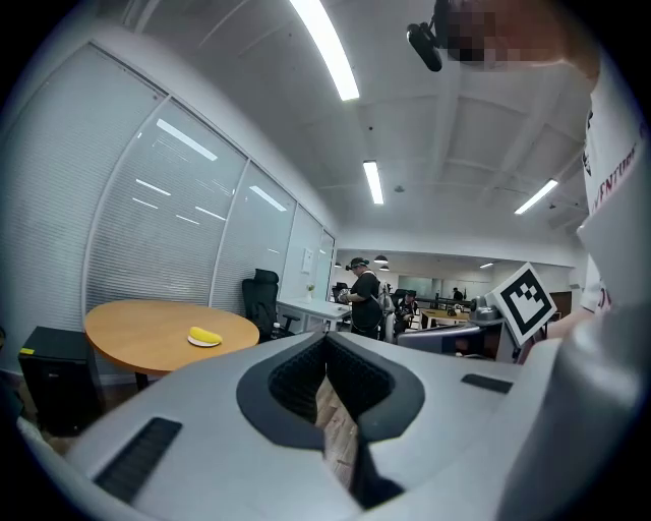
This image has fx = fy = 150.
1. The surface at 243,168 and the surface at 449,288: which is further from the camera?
the surface at 449,288
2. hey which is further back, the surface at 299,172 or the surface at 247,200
the surface at 299,172
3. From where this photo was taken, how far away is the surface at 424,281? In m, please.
5.30 m
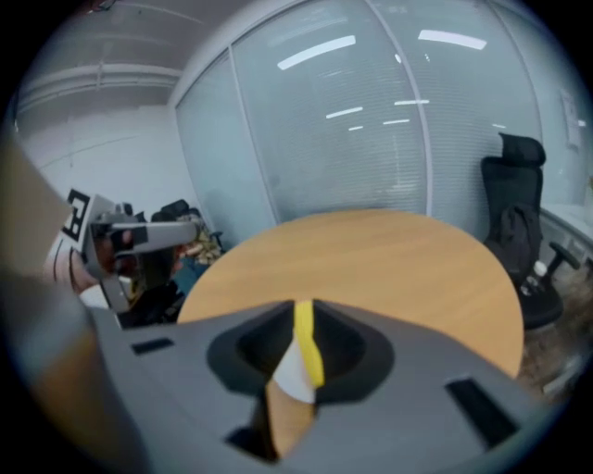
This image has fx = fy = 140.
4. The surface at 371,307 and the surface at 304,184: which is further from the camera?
the surface at 304,184
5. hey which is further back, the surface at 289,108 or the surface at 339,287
the surface at 289,108
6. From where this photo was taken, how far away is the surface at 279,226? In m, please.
0.85 m
